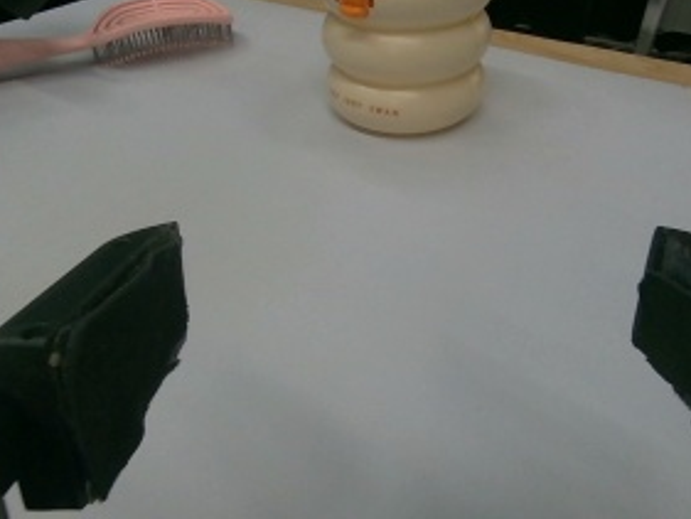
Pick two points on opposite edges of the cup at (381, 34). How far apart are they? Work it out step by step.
Actual span ~ 9.6 cm
Opposite edges: (323, 34), (490, 34)
Span in the image = 490 - 323 = 167 px
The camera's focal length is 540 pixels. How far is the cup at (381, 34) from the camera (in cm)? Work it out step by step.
Depth = focal length * actual span / span in the image = 540 * 9.6 / 167 = 31.0 cm
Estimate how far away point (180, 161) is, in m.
0.318
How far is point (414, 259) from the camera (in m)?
0.242
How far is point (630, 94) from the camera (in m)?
0.364
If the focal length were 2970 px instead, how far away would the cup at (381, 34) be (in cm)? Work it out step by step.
Depth = focal length * actual span / span in the image = 2970 * 9.6 / 167 = 170.7 cm
